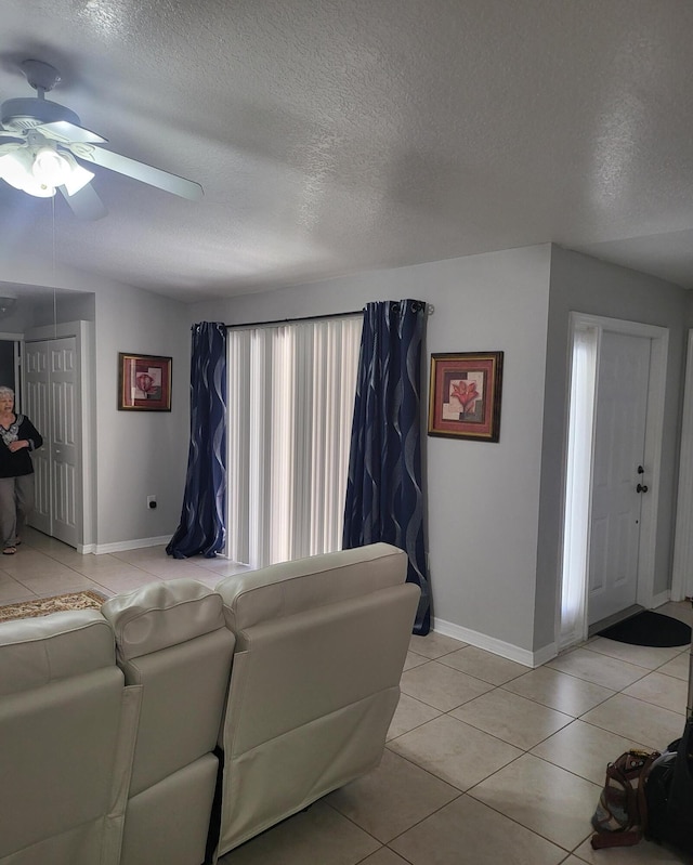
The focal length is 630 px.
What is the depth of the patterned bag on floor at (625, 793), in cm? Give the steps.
Endpoints: (633, 749), (613, 847)
Real size ≈ 36.3 cm
Size in pixels = √((633 - 613)² + (847 - 749)²) = 100 px
Distance from the camera = focal length · real size / size in pixels = 630 · 36.3 / 100 = 228.7 cm
